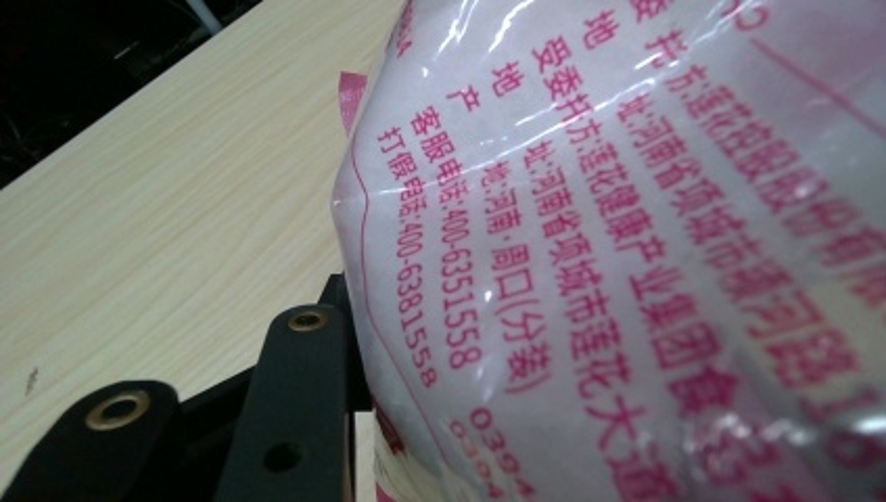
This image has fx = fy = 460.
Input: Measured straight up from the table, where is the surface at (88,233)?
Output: 0.000 m
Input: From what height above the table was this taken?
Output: 0.176 m
